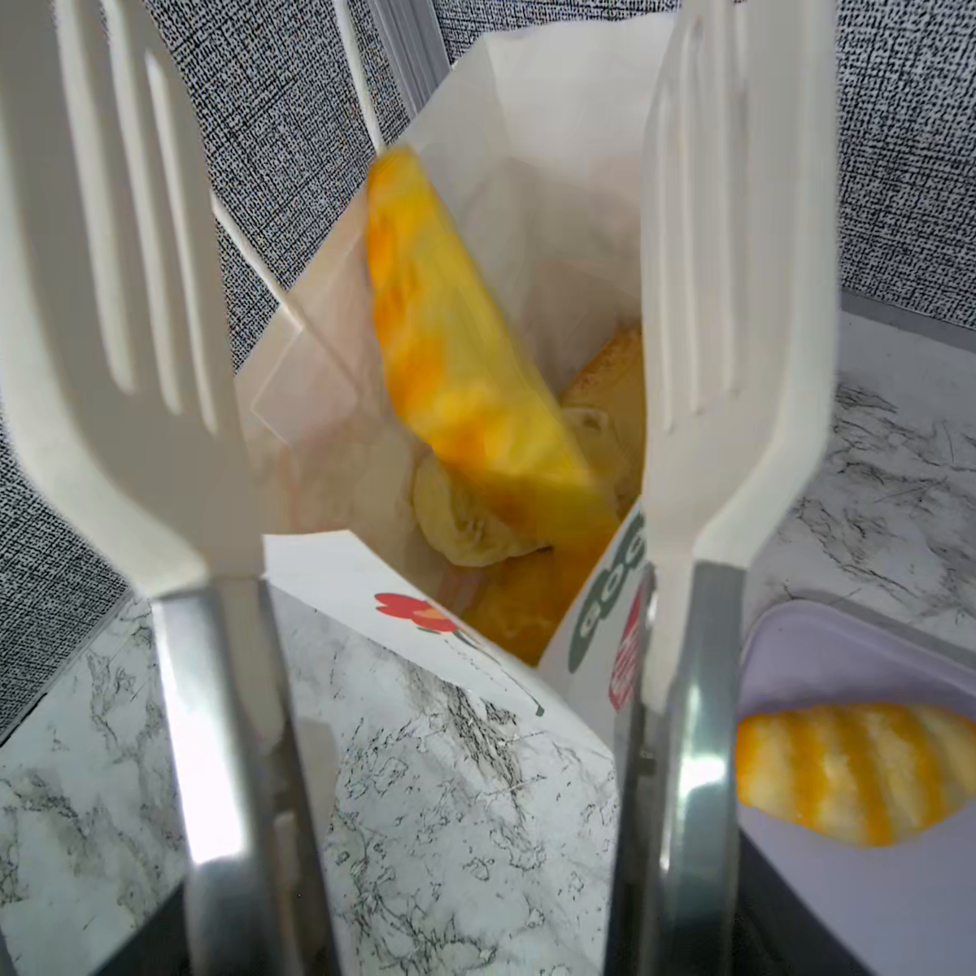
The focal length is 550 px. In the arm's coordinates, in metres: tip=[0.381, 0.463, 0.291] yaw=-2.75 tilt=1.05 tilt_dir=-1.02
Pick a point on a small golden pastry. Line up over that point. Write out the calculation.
Small golden pastry: at (864, 774)
Where the gripper would land: (605, 818)
Offset right in the picture ≈ 0.128 m
Offset up in the picture ≈ 0.014 m
Picture right, in the arm's axes = (cos(yaw), sin(yaw)) = (cos(-2.75), sin(-2.75)) = (-0.924, -0.382)
Picture up, in the arm's axes = (-sin(yaw), cos(yaw)) = (0.382, -0.924)
Move = offset right × picture right + offset up × picture up = 0.128 × (-0.924, -0.382) + 0.014 × (0.382, -0.924) = (-0.113, -0.062) m
Target = tip + move = (0.381, 0.463) + (-0.113, -0.062) = (0.268, 0.401) m
Distance to move = √((-0.113)² + (-0.062)²) = 0.129 m
Already lined up (within 0.02 m)? 0.129 ≥ 0.02, so no
